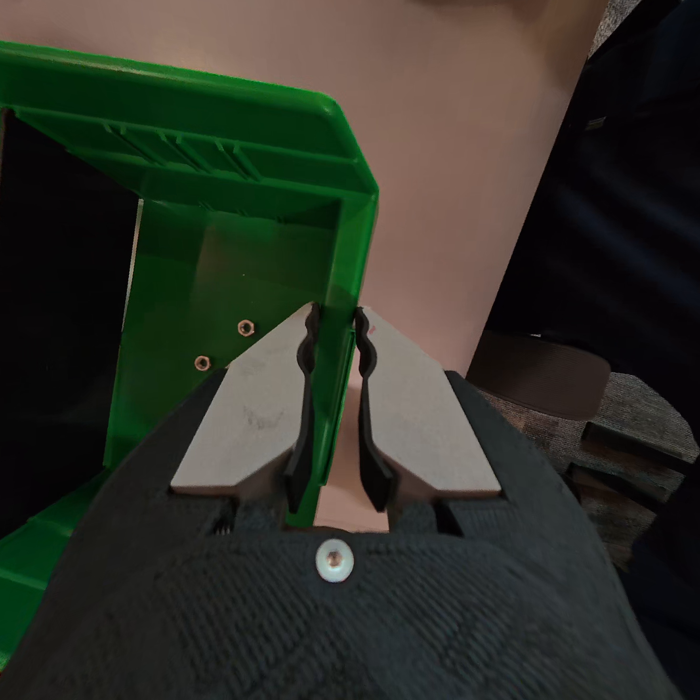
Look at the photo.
Judging from the image, how far is point (537, 75) from point (182, 192)? Report lengths in centimetres. Tell me briefly. About 33.6 centimeters apart.
49 centimeters — is point (587, 142) closer than that to the camera? yep
Compare point (250, 305) with point (567, 33): which one is closer to the camera? Answer in a sentence. It looks like point (250, 305) is nearer.
Looking at this photo, is point (93, 161) farther from the camera than point (384, 83)? nope
If you measured from the camera, would point (537, 75) or point (182, 192) be closer? Answer in a sentence. Point (182, 192) is closest.
Report the point-to-point distance between point (93, 161) and point (587, 142). Report lengths in centimetres. Answer in a sentence. I'd say 44.5 centimeters.
